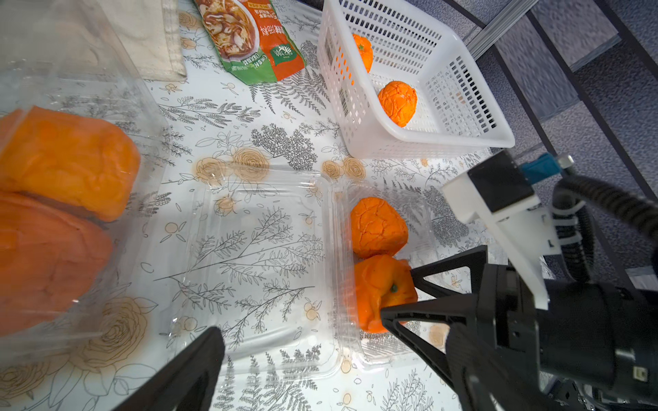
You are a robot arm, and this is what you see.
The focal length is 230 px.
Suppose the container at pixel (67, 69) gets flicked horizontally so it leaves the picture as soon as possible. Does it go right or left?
Left
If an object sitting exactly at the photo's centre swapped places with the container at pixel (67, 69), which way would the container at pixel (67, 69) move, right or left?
Right
